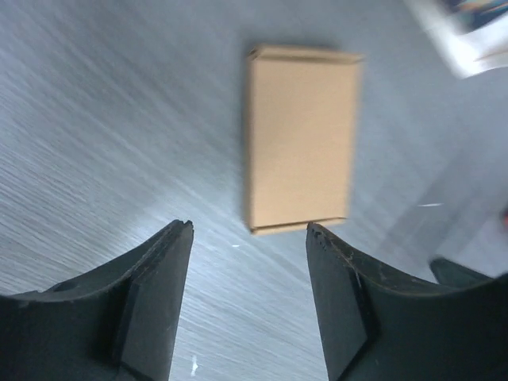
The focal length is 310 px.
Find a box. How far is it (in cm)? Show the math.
Position in the image: (302, 97)
Opposite edges: (299, 228), (305, 47)
Span in pixels = √((305 - 299)² + (228 - 47)²) = 181 px
Actual span ≈ 13.5 cm
Distance = focal length × actual span / span in pixels = 310 × 13.5 / 181 = 23.1 cm
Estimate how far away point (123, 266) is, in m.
0.091
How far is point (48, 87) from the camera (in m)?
0.192
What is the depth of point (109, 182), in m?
0.220
